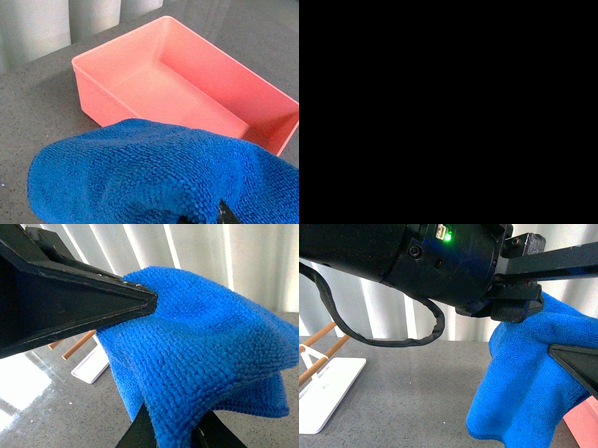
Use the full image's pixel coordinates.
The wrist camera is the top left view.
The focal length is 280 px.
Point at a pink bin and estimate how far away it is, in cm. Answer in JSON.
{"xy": [121, 91], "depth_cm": 54.1}
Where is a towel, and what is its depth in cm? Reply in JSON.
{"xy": [163, 169], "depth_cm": 9.6}
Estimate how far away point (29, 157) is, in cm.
42.2
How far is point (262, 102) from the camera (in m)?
0.528
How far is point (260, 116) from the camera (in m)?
0.548
